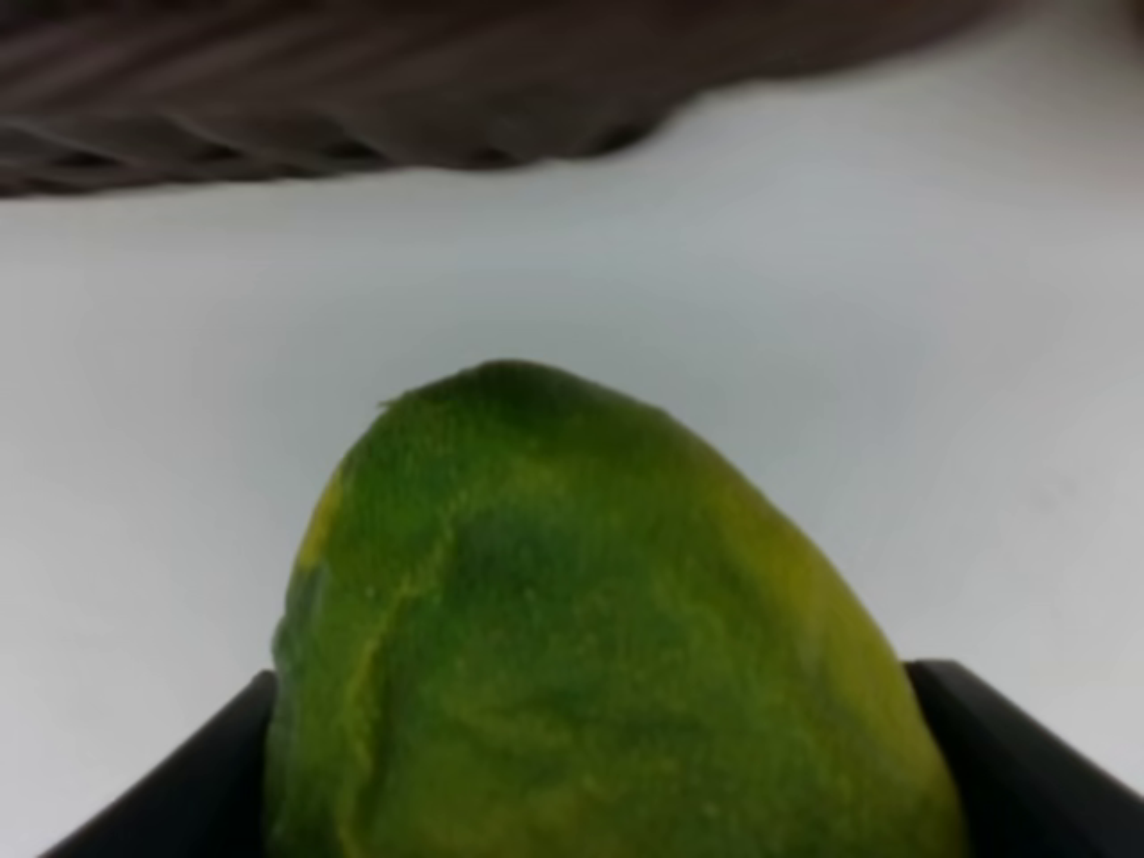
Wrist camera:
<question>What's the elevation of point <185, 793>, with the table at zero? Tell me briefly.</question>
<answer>Measured up from the table, point <185, 793> is at 0.09 m.</answer>
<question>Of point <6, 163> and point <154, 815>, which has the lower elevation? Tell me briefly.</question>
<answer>Of point <6, 163> and point <154, 815>, point <6, 163> is lower.</answer>
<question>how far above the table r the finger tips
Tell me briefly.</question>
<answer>The fingertips are 0.05 m off the table.</answer>
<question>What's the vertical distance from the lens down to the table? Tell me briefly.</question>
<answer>The lens's height over the table is 0.17 m.</answer>
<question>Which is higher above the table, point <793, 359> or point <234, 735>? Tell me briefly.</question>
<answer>The one that's higher is point <234, 735>.</answer>
